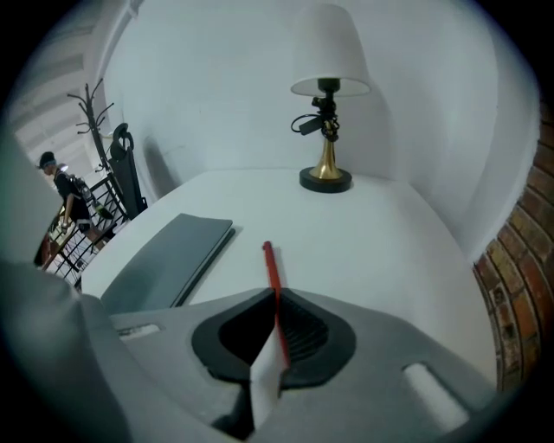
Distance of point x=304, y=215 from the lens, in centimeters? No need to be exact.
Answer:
about 23 centimeters
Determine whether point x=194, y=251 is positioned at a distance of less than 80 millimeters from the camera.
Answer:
no
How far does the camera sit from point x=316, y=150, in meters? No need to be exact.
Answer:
about 0.37 meters
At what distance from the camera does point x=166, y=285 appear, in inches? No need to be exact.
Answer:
about 5 inches
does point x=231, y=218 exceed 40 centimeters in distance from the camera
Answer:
no
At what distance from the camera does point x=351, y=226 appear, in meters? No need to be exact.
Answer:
about 0.19 meters
